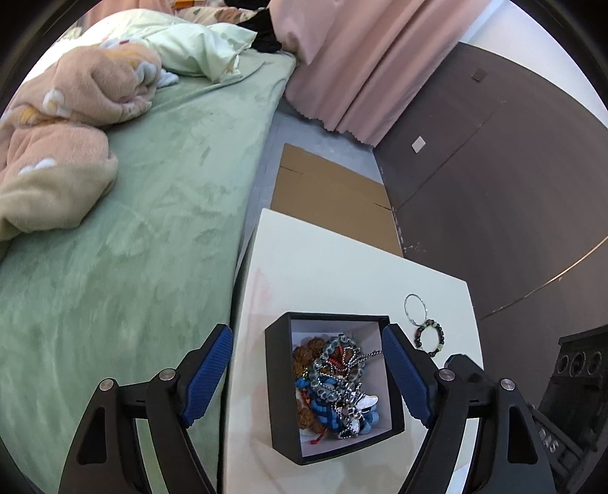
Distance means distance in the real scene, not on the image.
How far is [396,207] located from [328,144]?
597 mm

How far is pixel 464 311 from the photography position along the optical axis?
369 mm

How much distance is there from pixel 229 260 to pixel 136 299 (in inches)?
4.11

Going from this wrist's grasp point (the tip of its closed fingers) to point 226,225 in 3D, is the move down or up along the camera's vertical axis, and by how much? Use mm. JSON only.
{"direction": "up", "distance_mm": 79}

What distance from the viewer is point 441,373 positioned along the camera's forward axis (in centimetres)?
7.0

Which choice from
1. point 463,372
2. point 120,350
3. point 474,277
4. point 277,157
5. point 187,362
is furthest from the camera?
point 277,157

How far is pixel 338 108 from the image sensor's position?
1.230 meters

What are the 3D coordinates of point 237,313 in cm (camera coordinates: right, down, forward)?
(-6.7, 4.8, 21.8)

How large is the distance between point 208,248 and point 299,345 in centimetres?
13.4

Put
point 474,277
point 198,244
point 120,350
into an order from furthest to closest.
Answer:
point 474,277 → point 198,244 → point 120,350

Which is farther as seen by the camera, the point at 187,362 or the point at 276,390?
the point at 276,390

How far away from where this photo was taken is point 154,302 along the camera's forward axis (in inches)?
6.91

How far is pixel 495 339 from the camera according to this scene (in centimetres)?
55.0

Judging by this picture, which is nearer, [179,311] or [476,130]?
[179,311]

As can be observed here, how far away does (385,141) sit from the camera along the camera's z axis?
1446mm

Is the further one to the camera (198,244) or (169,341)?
(198,244)

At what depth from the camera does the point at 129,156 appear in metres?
0.227

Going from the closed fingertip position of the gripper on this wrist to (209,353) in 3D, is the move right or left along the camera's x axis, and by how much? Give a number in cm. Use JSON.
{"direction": "left", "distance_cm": 4.1}

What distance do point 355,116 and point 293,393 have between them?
1.617m

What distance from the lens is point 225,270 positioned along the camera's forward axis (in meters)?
0.228

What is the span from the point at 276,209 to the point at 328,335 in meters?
0.744

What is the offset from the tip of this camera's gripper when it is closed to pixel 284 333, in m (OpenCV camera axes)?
(-0.015, 0.015, 0.033)

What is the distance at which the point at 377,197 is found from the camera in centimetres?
127.2

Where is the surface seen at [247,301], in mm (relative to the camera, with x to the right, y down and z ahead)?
(-56, 35, 217)

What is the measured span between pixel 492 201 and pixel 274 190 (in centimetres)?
89.7

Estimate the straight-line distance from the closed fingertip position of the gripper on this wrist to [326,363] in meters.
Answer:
0.087

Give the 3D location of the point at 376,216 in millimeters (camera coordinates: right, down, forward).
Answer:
(371, -250, 1166)
